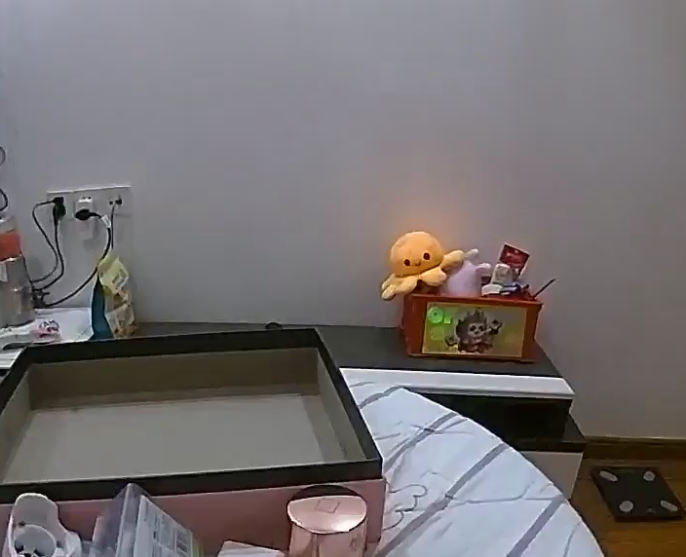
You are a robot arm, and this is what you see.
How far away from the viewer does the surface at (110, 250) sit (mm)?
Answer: I'd estimate 1564mm.
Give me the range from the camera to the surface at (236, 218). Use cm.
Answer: Close to 157.3cm.
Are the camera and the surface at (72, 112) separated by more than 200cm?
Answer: No.
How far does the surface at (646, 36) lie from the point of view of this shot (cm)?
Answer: The camera is 145.3cm from the surface at (646, 36).
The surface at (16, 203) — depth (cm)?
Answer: I'd estimate 153.9cm.
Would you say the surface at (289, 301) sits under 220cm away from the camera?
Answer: Yes.
